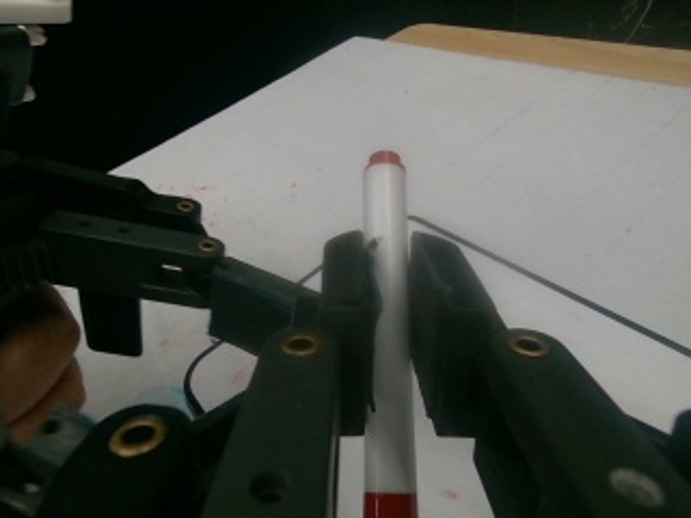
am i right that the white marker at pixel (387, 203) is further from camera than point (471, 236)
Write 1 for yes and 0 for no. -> 0
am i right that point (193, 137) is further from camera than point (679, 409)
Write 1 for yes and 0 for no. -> 1
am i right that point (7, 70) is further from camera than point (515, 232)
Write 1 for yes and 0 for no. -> 0
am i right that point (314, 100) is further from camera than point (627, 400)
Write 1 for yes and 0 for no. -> 1
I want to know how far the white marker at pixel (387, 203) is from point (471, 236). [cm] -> 17.7 cm.
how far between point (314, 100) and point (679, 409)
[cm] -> 38.3 cm.
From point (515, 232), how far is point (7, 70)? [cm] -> 23.0 cm.
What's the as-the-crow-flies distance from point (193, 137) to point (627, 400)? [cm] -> 41.6 cm.
